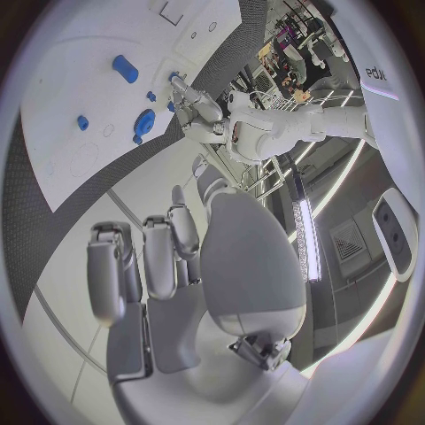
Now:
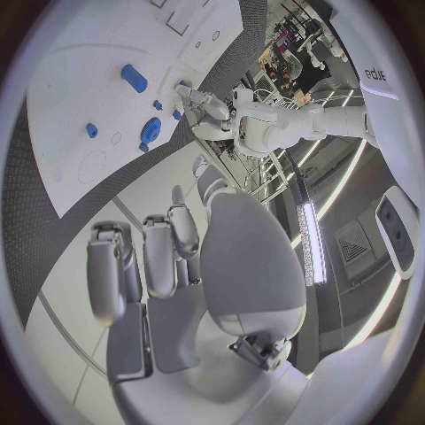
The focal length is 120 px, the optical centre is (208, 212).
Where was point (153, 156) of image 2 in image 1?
[148, 149]
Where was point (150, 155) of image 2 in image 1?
[145, 148]
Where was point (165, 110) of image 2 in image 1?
[159, 101]
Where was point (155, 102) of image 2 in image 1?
[148, 93]
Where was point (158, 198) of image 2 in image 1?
[154, 192]
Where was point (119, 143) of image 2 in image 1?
[111, 136]
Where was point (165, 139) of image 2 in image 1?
[159, 132]
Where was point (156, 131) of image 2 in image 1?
[149, 123]
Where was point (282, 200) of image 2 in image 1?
[279, 196]
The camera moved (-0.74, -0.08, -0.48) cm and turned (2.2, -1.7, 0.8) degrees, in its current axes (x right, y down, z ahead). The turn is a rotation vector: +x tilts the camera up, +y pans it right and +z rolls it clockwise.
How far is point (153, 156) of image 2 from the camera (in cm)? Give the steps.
Match in image 1: (148, 149)
Lens distortion: too large to triangulate
Estimated depth ≈ 40.5 cm
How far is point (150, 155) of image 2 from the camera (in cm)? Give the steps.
Match in image 1: (145, 148)
Lens distortion: too large to triangulate
Estimated depth ≈ 38.0 cm
